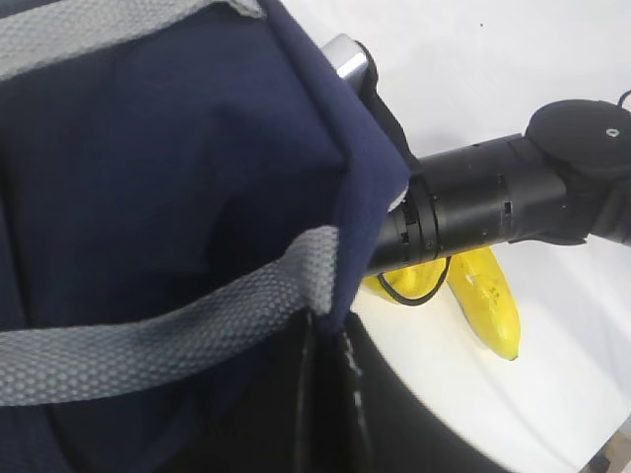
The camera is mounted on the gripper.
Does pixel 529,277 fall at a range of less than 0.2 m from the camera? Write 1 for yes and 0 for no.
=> 0
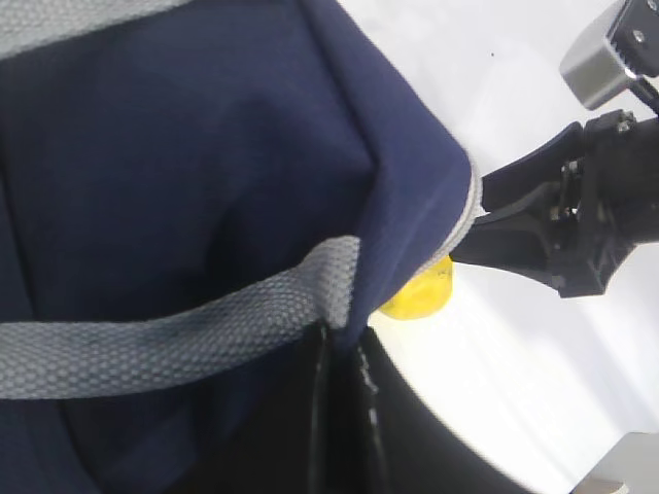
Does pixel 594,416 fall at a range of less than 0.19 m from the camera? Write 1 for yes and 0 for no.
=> 0
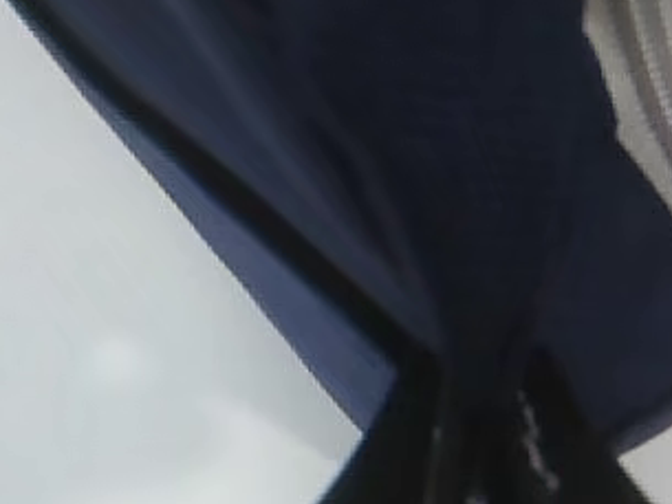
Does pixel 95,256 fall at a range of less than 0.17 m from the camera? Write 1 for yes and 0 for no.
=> 0
